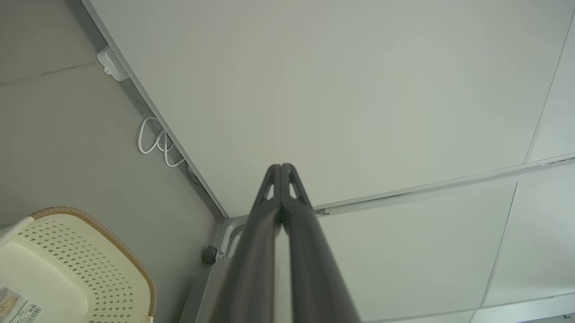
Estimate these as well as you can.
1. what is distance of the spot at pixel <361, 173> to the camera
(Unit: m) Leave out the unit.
0.816
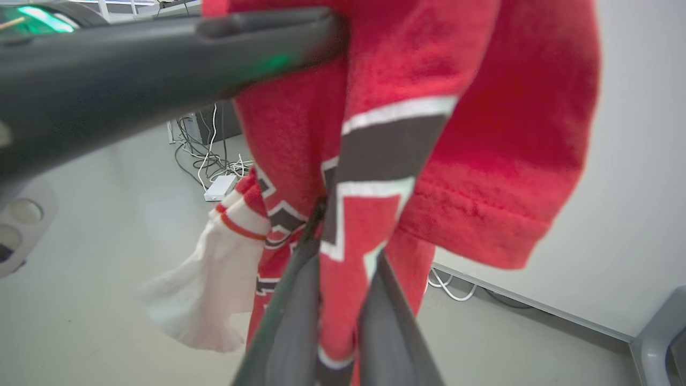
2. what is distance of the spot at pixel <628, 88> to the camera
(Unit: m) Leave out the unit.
0.381
